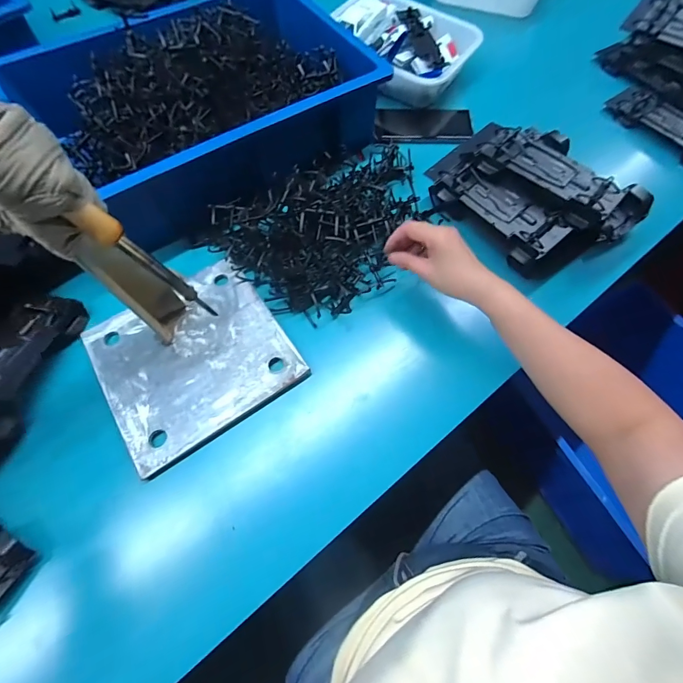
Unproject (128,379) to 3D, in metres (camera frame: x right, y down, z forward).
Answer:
(-0.233, 0.041, 0.428)

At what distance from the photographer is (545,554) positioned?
1.568 ft

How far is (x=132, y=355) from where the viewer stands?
442 mm

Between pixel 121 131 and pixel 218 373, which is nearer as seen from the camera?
pixel 218 373

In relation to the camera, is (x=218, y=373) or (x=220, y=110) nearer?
(x=218, y=373)

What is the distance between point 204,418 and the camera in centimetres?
40.1

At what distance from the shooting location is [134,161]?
0.474 metres

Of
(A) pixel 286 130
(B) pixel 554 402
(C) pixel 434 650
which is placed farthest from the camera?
(A) pixel 286 130

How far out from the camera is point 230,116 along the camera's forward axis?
51.3cm

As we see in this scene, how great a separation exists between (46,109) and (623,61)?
35.59 inches

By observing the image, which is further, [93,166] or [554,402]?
[93,166]

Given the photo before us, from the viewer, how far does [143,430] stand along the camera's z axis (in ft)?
1.317

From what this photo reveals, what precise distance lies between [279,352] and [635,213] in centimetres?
44.7

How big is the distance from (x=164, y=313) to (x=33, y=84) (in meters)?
0.390

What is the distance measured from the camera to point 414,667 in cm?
23.2

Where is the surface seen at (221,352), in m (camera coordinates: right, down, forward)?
(-0.133, 0.011, 0.430)

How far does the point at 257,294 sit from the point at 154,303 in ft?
0.381

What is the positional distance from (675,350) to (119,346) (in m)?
1.183

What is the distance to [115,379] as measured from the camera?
42.9cm

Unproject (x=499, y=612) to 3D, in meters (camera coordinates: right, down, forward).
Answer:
(0.098, 0.166, 0.228)

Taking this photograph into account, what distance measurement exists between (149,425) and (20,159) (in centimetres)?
26.0

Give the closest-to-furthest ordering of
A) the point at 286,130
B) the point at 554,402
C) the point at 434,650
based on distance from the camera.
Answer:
the point at 434,650 < the point at 554,402 < the point at 286,130

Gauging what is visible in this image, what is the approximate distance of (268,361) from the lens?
0.425m
